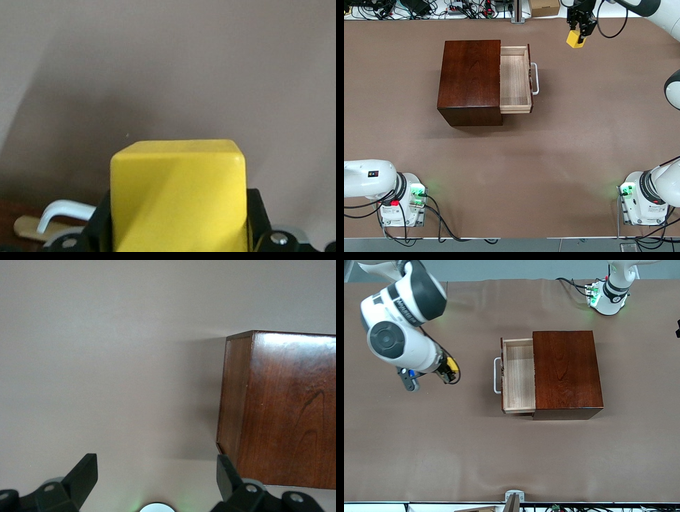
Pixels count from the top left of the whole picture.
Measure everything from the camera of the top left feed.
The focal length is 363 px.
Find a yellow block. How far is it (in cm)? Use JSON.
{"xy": [177, 213], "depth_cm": 12.7}
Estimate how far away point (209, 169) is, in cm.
12.8
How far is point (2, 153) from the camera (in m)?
0.461
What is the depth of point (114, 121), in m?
0.487
